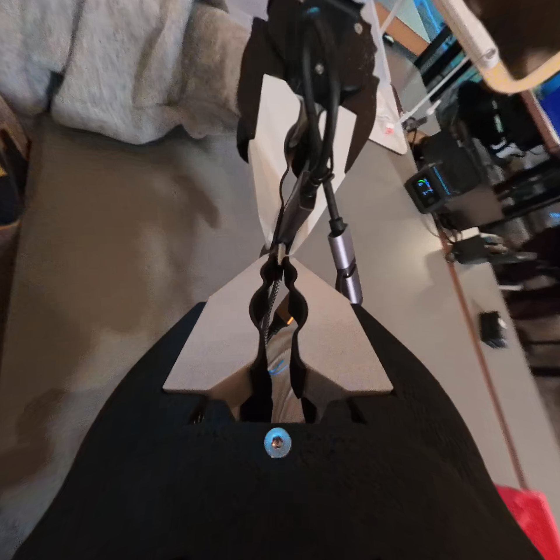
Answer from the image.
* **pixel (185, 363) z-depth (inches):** 2.8
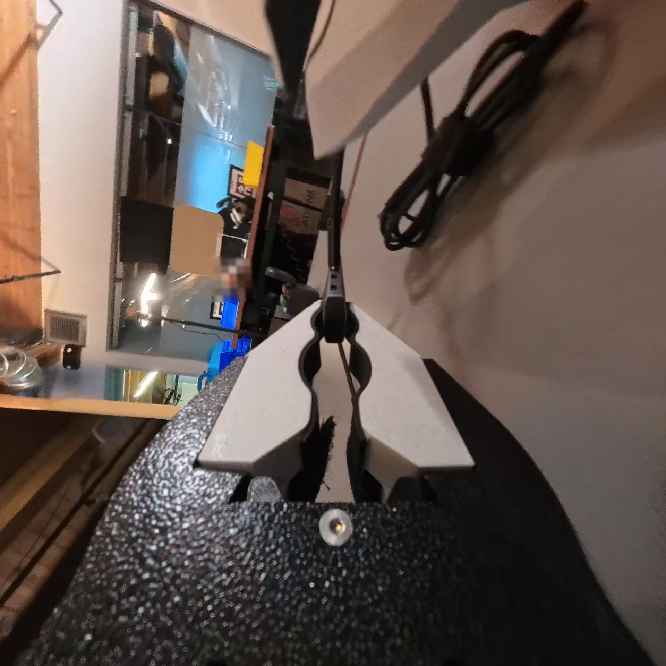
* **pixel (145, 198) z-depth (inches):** 128.5
